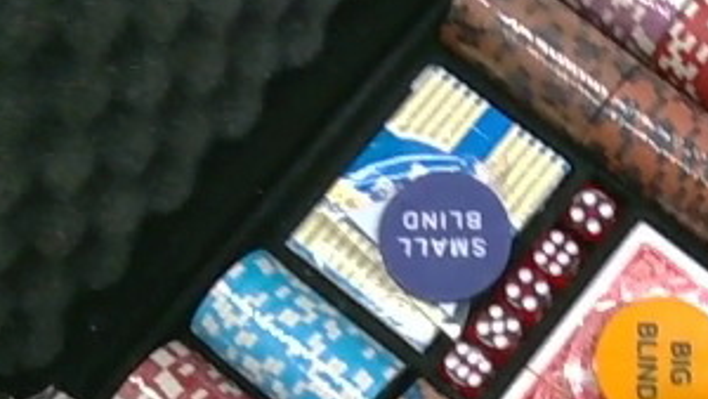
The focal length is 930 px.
- Would the round blue button near column 442, row 230 go between two walls 8 cm apart? (yes/no)
= yes
- What is the depth value of the round blue button near column 442, row 230, in centimeters? No need to be exact. Leave out the unit.
= 33
- What's the depth of the round orange button near column 664, row 352 in this frame, in centimeters? No need to be exact. Leave out the unit.
= 33
